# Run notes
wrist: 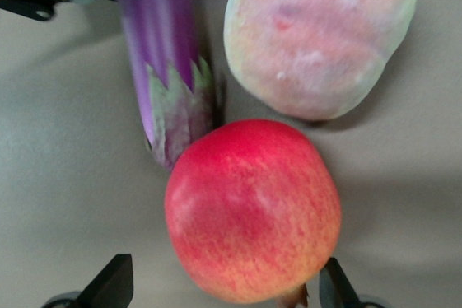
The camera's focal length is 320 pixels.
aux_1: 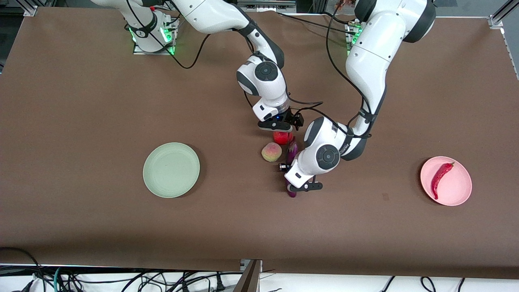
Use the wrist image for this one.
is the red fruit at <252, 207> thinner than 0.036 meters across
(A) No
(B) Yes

(A)

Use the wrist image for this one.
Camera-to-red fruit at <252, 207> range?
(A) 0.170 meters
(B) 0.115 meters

(B)

